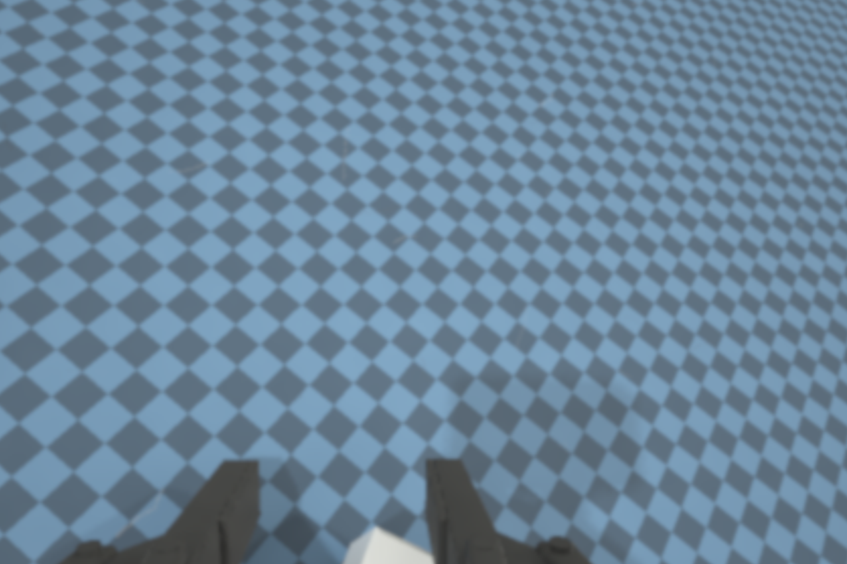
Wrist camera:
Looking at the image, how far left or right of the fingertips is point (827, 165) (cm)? 27.0 cm right
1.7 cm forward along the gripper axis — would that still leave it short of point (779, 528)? Yes
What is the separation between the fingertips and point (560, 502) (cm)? 7.9 cm
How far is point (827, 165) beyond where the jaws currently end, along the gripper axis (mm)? 185 mm
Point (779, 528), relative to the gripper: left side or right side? Right
